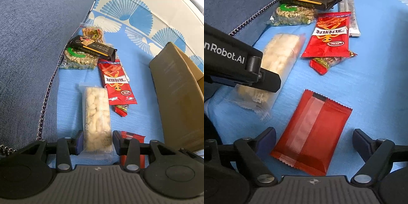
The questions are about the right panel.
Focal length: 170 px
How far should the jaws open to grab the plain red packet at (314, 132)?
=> around 0.051 m
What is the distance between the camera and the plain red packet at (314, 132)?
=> around 0.154 m
